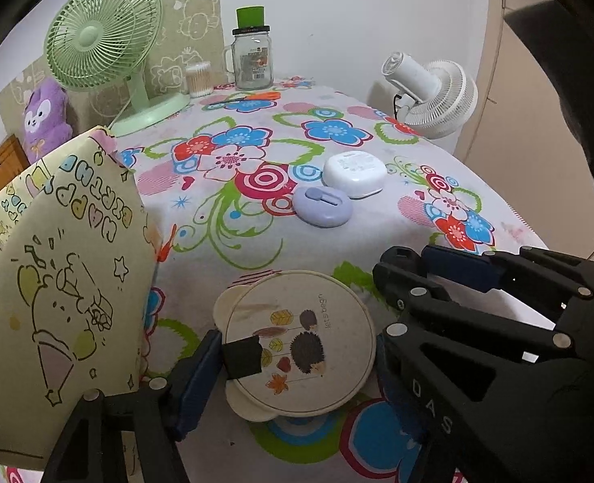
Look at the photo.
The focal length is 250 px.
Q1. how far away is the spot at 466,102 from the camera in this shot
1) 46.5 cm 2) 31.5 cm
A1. 1

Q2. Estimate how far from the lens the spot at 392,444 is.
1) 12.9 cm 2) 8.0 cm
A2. 2

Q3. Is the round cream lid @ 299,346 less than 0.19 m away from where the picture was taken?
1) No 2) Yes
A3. 2

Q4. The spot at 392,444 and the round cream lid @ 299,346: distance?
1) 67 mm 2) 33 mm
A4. 1

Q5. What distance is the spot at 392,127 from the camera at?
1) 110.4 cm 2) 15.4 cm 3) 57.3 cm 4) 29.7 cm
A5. 4

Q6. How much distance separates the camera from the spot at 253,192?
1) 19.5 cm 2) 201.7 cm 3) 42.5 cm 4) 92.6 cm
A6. 1

